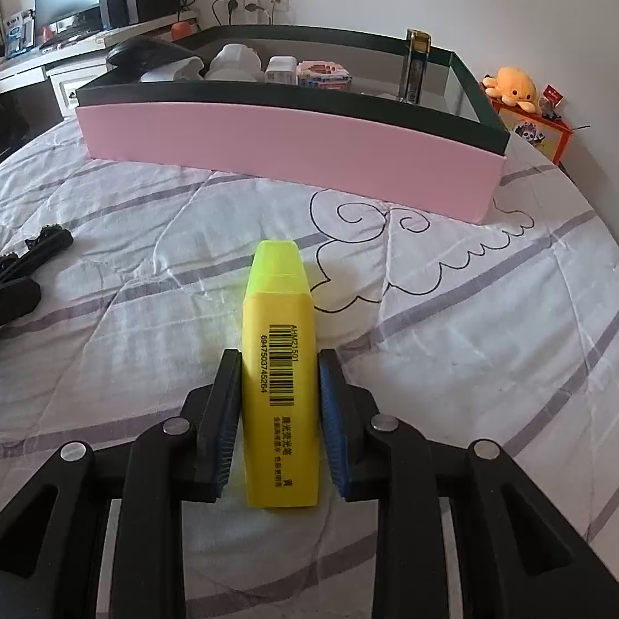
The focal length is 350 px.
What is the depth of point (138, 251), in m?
0.160
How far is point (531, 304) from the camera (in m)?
0.132
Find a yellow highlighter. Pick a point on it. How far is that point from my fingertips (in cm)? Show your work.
Where the fingertips would meet: at (279, 370), depth: about 12.9 cm
Yellow highlighter: at (281, 448), depth: about 9.2 cm
Ahead = object depth - fingertip depth = 9.2 - 12.9 = -3.7 cm
Right of the fingertips: about 0.0 cm
Down from the fingertips: about 1.4 cm
Total distance = sqrt(ahead^2 + right^2 + down^2) = sqrt((-3.7)^2 + 0.0^2 + 1.4^2) = 4.0 cm
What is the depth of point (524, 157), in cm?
22.9
